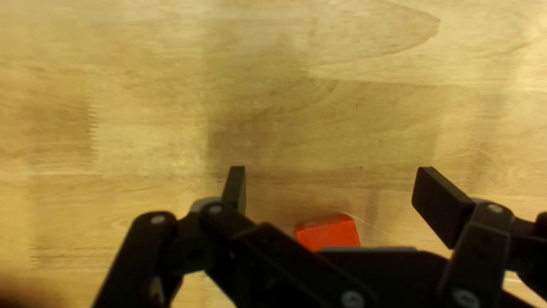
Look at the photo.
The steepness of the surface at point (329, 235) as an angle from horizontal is 9 degrees.
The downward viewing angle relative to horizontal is 78 degrees.
